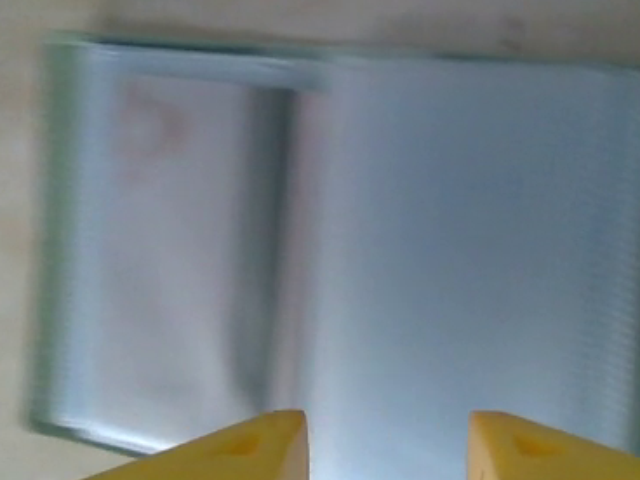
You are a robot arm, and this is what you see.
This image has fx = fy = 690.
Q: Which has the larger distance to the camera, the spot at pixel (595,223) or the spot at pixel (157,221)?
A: the spot at pixel (157,221)
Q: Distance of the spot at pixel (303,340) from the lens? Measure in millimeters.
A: 161 millimeters
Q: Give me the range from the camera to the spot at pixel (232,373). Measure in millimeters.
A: 165 millimeters
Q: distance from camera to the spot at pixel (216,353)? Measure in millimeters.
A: 165 millimeters
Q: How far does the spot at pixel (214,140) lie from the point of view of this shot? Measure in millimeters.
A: 162 millimeters
